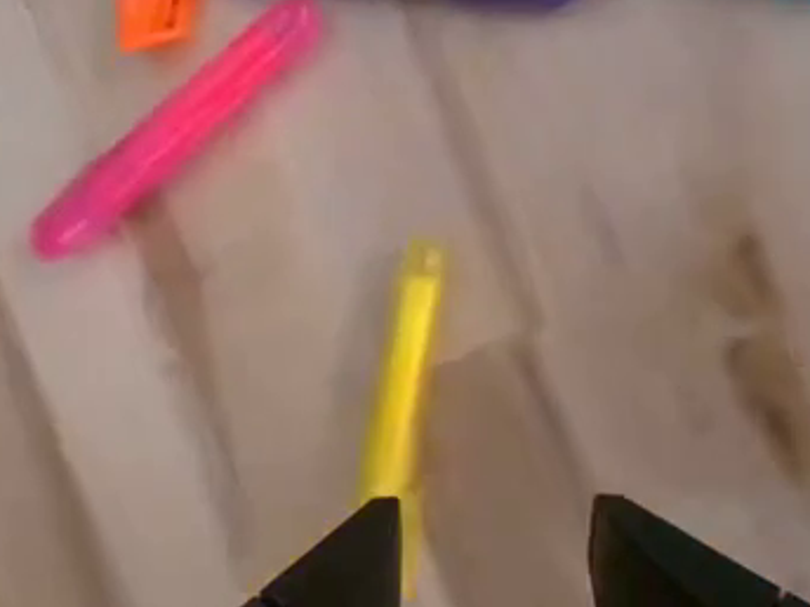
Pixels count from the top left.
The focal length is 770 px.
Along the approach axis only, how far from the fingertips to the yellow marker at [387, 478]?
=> about 0.057 metres
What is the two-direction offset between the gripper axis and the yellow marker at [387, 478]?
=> 0.020 metres left and 0.020 metres down
